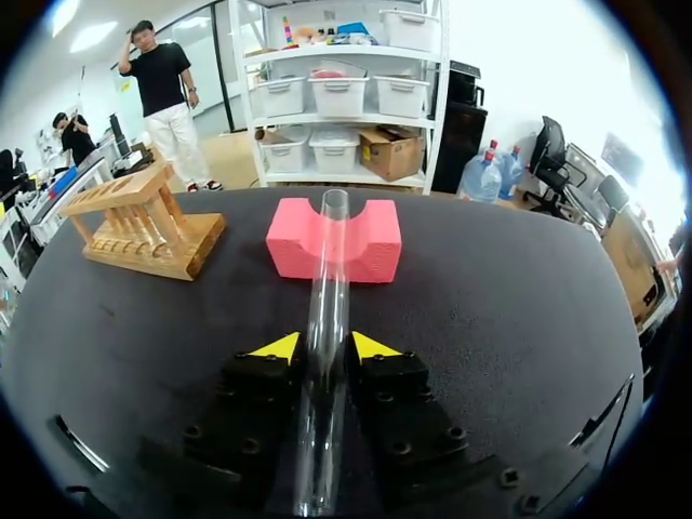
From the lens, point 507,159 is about 127.9 centimeters away.
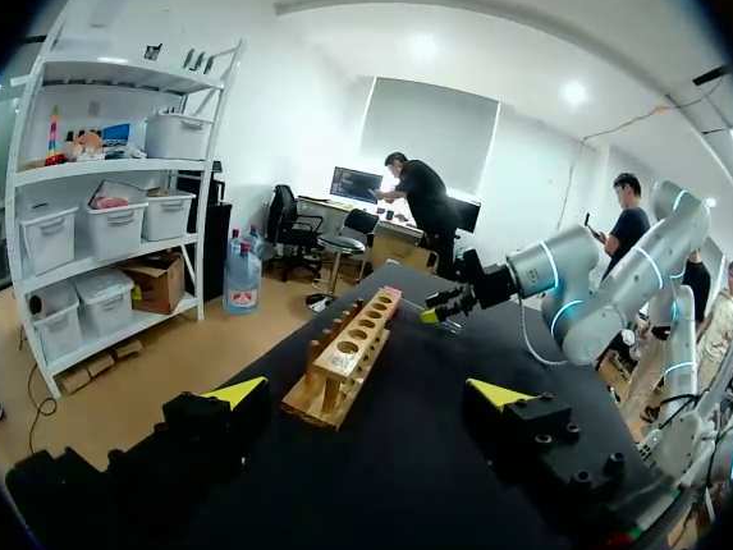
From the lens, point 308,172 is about 284.7 centimeters away.
